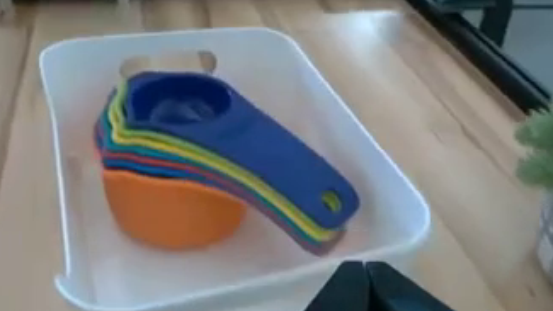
When the spot at pixel x=14, y=245 and the spot at pixel x=337, y=223 are compared by distance to the camera, the closer is the spot at pixel x=337, y=223.
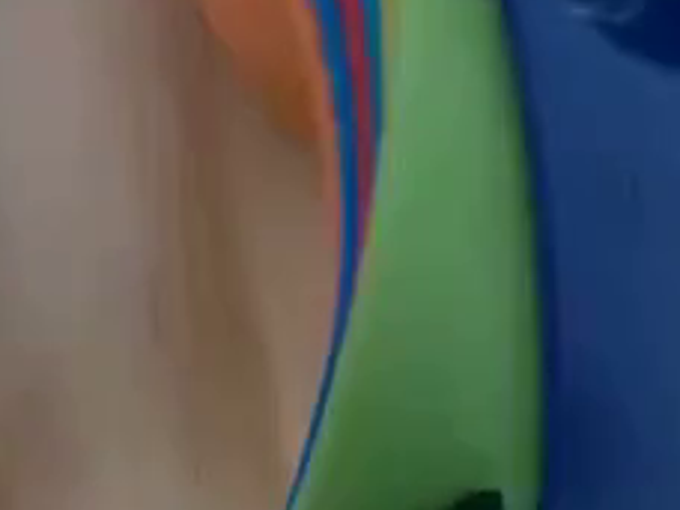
When the spot at pixel x=299, y=326 and the spot at pixel x=404, y=70 are compared by distance to the camera, the closer is the spot at pixel x=404, y=70.
